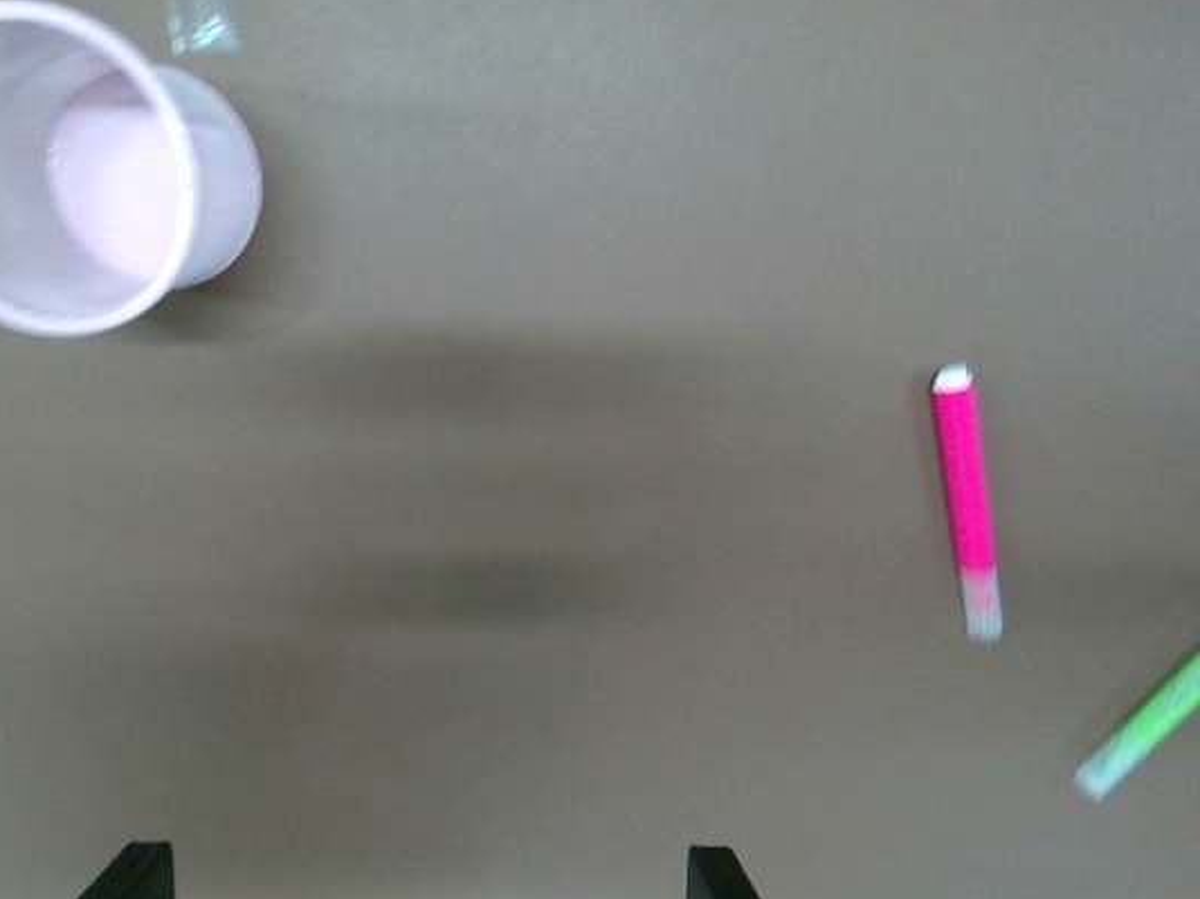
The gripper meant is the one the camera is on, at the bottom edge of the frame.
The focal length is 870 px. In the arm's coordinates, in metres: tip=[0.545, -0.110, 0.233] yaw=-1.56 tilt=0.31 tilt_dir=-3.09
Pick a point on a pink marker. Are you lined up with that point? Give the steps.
Pink marker: at (953, 392)
Going straight down, the gripper lands at: (455, 470)
Error right in the image ≈ 0.212 m
Error up in the image ≈ 0.033 m
Image right, in the arm's axes = (cos(yaw), sin(yaw)) = (cos(-1.56), sin(-1.56)) = (0.011, -1.000)
Image up, in the arm's axes = (-sin(yaw), cos(yaw)) = (1.000, 0.011)
Move = error right × image right + error up × image up = 0.212 × (0.011, -1.000) + 0.033 × (1.000, 0.011) = (0.035, -0.212) m
Goal = tip + move = (0.545, -0.110) + (0.035, -0.212) = (0.580, -0.322) m
Distance to move = √(0.035² + (-0.212)²) = 0.215 m
Lined up (within 0.02 m)? 0.215 ≥ 0.02, so no
